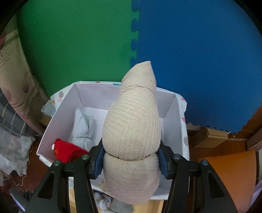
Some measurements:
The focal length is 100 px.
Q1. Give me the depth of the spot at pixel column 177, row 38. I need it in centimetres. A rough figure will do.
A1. 24cm or so.

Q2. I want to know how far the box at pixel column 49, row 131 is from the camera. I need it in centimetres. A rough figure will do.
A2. That's 18cm.

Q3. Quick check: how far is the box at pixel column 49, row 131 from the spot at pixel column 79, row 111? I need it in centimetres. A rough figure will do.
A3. Looks like 10cm.

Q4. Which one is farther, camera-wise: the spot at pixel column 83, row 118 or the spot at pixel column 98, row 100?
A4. My answer is the spot at pixel column 98, row 100.

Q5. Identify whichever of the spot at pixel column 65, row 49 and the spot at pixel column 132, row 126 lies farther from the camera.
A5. That's the spot at pixel column 65, row 49.

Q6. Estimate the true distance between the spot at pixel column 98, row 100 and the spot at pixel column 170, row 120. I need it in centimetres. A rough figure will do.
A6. ~22cm

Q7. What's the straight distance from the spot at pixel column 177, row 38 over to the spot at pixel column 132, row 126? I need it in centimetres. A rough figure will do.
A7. Close to 33cm.

